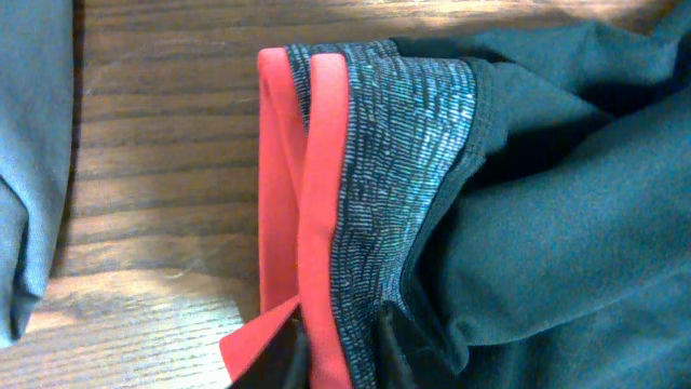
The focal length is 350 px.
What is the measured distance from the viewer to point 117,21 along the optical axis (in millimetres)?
121

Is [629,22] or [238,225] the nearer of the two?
[238,225]

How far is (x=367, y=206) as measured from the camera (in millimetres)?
81

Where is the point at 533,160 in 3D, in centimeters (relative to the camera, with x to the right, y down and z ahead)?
(6.8, -1.3, 12.7)

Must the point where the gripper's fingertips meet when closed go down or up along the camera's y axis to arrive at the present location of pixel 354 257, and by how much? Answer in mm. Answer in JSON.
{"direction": "up", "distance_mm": 19}

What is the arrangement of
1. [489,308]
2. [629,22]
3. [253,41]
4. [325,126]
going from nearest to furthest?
[325,126], [489,308], [253,41], [629,22]

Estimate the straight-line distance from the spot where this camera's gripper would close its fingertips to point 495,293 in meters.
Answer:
0.048

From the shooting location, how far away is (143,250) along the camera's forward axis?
0.416ft

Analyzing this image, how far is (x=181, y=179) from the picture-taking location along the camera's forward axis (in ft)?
0.418

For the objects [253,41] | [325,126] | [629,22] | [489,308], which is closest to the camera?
[325,126]

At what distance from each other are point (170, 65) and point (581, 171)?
0.474 feet

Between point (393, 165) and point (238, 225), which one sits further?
point (238, 225)

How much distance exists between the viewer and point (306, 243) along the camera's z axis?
76 millimetres

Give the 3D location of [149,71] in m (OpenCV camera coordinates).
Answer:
(-0.070, -0.044, 0.123)

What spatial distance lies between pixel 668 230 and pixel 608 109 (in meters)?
0.050

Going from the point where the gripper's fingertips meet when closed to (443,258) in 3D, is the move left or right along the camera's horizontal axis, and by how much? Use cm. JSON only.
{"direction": "right", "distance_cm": 3.0}

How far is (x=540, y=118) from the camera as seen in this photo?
12.3 cm

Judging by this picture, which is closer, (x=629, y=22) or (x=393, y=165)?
(x=393, y=165)

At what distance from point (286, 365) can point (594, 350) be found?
133mm

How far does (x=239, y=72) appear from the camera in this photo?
128 mm

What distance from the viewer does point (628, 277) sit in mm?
114

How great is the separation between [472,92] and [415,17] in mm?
64

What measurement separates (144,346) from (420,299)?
10.3 cm

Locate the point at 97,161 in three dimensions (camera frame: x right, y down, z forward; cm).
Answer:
(-8.8, -1.2, 12.2)

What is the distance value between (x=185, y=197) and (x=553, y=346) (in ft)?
0.470

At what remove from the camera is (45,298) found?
0.122 m

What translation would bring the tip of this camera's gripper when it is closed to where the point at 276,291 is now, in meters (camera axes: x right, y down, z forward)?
(-0.024, 0.000, 0.028)
